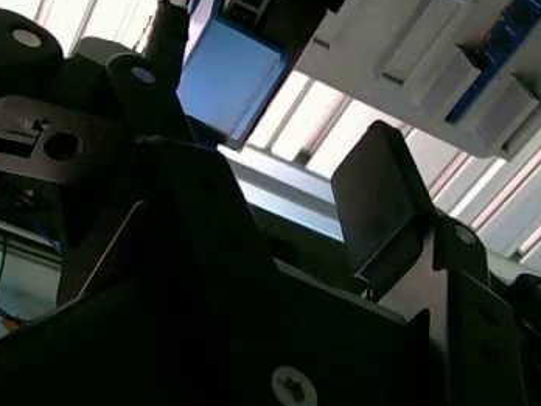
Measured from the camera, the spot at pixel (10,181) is ten centimetres away.
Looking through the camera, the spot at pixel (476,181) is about thirty-seven centimetres away.
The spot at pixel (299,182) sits thirty-six centimetres from the camera.
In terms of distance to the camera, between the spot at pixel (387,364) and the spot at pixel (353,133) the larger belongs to the spot at pixel (353,133).
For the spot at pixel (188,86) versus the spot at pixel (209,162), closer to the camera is the spot at pixel (209,162).
